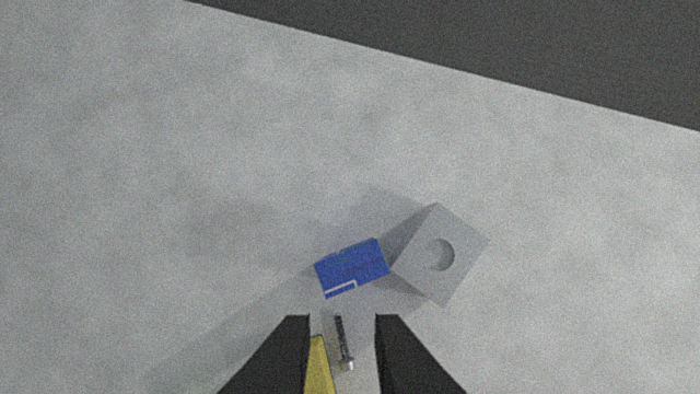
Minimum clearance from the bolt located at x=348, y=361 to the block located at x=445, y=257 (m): 0.076
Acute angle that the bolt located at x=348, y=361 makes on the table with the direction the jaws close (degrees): 77
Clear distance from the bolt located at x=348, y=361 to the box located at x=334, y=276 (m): 0.035
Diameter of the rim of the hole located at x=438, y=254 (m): 0.034
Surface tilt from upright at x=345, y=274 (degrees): 90
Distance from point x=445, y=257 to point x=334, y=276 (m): 0.129
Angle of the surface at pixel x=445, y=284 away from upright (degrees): 90
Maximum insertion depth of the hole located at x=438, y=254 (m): 0.009
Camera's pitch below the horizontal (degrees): 84
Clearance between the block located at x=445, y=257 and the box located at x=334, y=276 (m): 0.004
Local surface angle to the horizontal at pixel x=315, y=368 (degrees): 0
